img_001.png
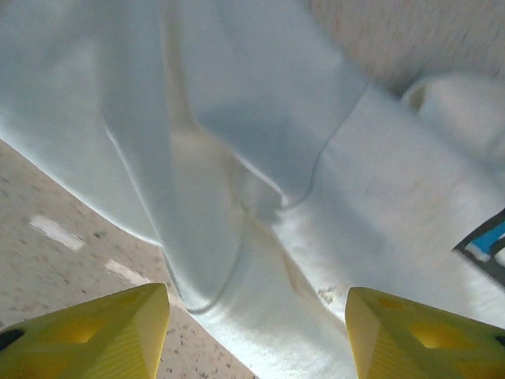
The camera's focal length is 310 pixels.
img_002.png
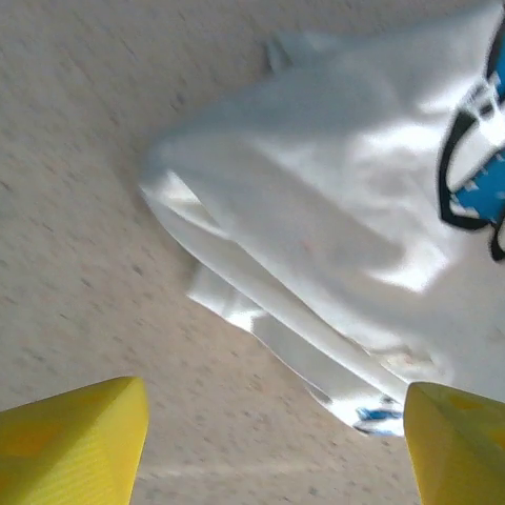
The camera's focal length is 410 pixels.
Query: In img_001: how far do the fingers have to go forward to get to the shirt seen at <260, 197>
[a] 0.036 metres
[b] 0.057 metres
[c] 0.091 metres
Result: [c] 0.091 metres
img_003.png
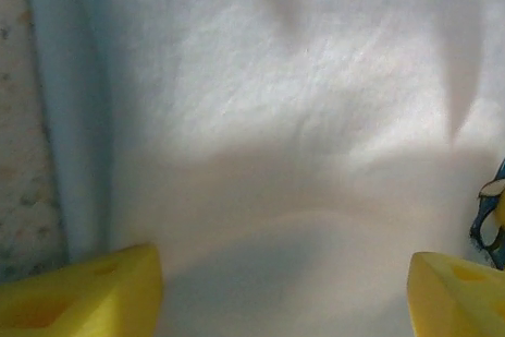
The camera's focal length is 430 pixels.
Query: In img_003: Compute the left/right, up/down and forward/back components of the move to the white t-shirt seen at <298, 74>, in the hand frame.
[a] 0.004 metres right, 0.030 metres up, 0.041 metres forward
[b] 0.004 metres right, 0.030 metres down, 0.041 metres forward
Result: [a] 0.004 metres right, 0.030 metres up, 0.041 metres forward
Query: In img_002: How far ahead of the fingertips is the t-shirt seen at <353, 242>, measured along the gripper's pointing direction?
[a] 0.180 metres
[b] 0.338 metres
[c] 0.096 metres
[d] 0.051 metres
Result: [c] 0.096 metres
